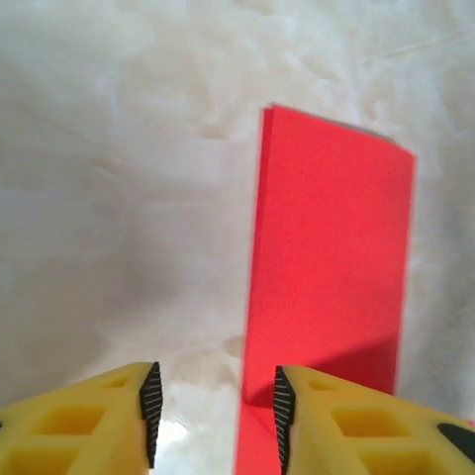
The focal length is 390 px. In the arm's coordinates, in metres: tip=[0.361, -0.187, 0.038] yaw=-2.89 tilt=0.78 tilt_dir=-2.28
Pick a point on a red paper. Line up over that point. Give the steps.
Red paper: at (334, 182)
Going straight down, the gripper lands at: (164, 355)
Gap right in the image ≈ 0.077 m
Gap up in the image ≈ 0.056 m
Image right, in the arm's axes = (cos(yaw), sin(yaw)) = (cos(-2.89), sin(-2.89)) = (-0.969, -0.249)
Image up, in the arm's axes = (-sin(yaw), cos(yaw)) = (0.249, -0.969)
Move = gap right × image right + gap up × image up = 0.077 × (-0.969, -0.249) + 0.056 × (0.249, -0.969) = (-0.061, -0.073) m
Target = tip + move = (0.361, -0.187) + (-0.061, -0.073) = (0.300, -0.260) m
Length of the move = √((-0.061)² + (-0.073)²) = 0.095 m
Already lined up (within 0.02 m)? 0.095 ≥ 0.02, so no
